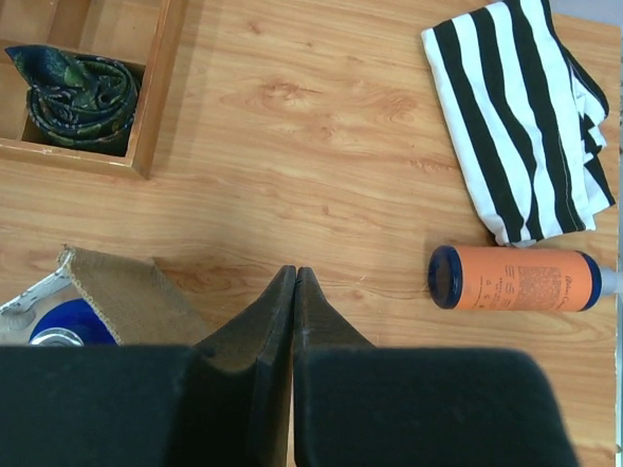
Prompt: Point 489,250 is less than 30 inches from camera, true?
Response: yep

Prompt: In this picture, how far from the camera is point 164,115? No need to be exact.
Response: roughly 15 inches

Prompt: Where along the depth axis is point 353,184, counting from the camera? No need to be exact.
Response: roughly 15 inches

